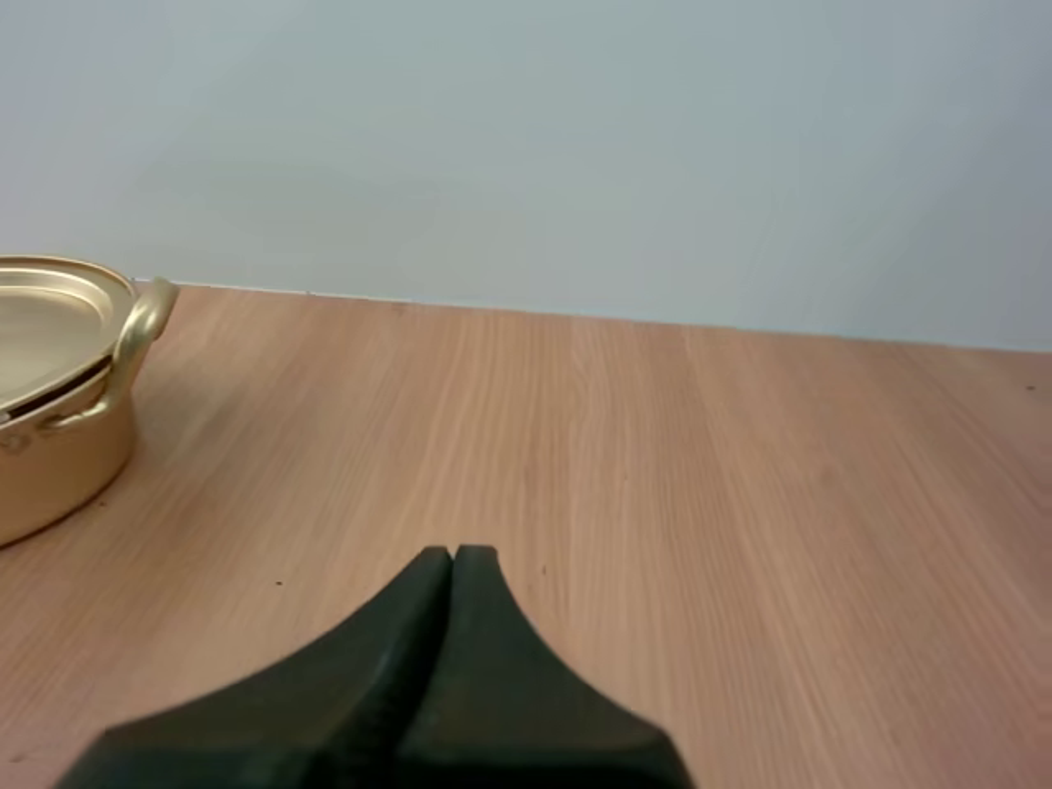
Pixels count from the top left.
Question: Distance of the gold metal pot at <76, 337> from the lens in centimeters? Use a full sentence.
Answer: The gold metal pot at <76, 337> sits 28.3cm from the camera.

